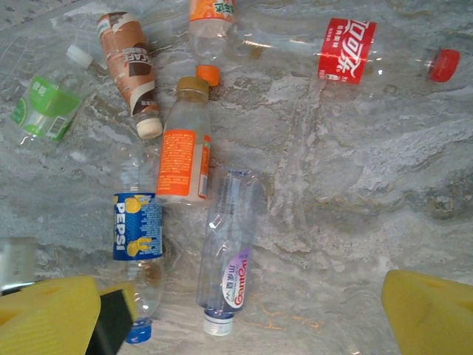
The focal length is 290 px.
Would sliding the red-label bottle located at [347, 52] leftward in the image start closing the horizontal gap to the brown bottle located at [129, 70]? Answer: Yes.
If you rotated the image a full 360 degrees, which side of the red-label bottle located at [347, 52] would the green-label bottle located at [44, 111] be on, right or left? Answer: Left.
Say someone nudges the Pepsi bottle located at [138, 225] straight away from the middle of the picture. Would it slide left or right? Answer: Left.
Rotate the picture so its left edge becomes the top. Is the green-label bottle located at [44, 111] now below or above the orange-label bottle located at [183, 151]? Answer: Above.
